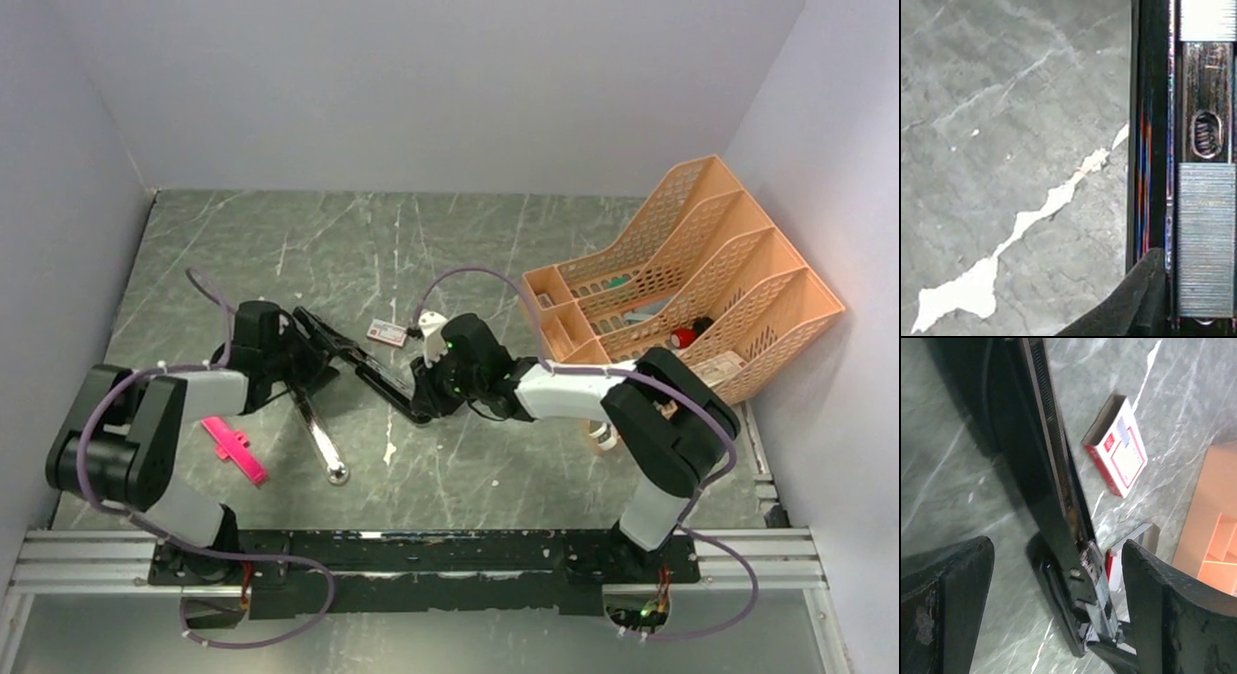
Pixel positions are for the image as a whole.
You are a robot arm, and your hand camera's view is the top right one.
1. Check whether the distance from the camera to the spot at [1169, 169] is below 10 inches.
Yep
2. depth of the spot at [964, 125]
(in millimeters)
204 millimeters.
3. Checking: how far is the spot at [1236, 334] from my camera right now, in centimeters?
I'd estimate 13.7 centimeters.
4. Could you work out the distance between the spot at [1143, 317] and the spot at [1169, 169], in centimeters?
Roughly 4.0 centimeters.
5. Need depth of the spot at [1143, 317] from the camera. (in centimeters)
I'd say 11.3 centimeters.
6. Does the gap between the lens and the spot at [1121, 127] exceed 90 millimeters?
Yep
